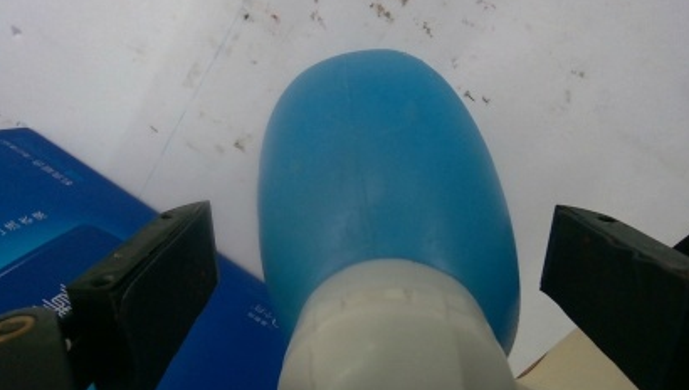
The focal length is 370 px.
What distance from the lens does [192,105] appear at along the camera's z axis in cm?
22.7

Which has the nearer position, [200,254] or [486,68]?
[200,254]

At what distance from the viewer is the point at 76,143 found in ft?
0.780

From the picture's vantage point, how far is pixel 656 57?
20.5 centimetres

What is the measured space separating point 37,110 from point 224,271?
16.0 centimetres

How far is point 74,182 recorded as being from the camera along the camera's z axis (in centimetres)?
22.4

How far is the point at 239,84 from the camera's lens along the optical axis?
0.726 ft

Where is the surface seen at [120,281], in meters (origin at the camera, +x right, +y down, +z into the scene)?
(-0.039, 0.015, 0.063)

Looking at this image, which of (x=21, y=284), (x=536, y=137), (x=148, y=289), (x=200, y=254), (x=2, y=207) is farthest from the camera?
(x=536, y=137)

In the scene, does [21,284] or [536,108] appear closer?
[21,284]

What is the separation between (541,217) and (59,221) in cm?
28.7

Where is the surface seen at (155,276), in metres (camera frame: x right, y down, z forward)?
(-0.038, 0.016, 0.072)

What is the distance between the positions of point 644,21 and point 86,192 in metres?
0.340

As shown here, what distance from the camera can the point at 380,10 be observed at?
0.670 ft

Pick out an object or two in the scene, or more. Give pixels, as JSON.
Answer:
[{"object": "blue bottle", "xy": [389, 185]}]

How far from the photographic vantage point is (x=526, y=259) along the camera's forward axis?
24.6 cm

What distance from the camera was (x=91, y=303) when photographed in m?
0.060

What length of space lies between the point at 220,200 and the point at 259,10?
121 millimetres
